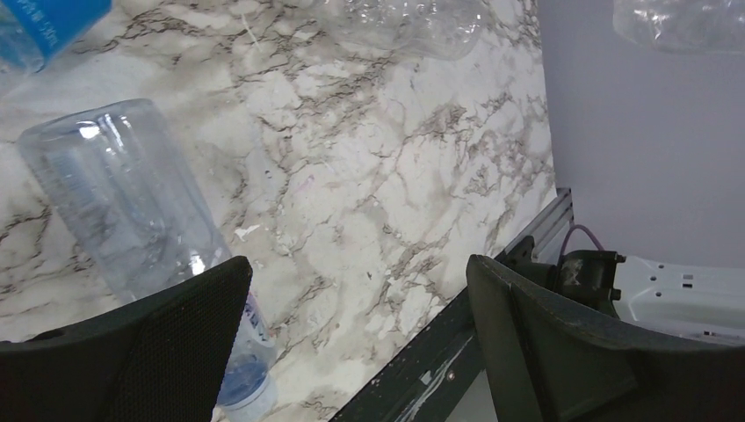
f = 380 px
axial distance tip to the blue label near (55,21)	6.8 centimetres
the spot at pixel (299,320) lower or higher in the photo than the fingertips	Lower
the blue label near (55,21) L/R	Left
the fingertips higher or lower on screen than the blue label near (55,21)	Lower
